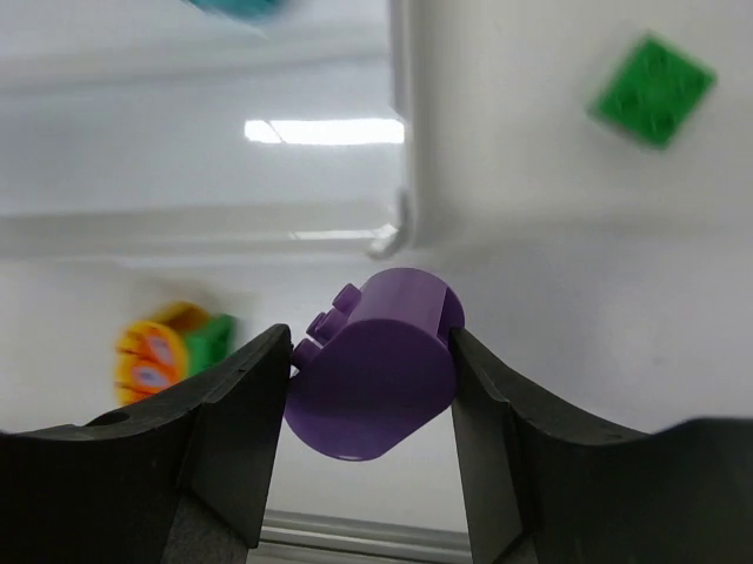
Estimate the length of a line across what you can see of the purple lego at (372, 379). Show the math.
Real size ≈ 6.5 cm
Opposite edges: (361, 460), (388, 269)
Size in pixels = √((388 - 361)² + (460 - 269)²) = 193 px
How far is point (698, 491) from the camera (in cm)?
3.5
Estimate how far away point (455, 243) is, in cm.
22.8
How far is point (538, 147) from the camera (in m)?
0.210
